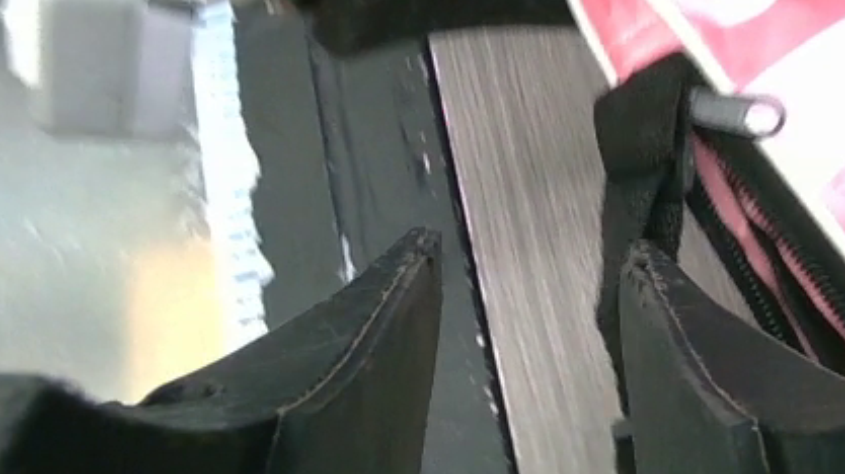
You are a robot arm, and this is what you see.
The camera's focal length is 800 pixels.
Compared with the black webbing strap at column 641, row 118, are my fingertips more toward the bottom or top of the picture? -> Bottom.
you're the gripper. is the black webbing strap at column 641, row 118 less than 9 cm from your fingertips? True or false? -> True.
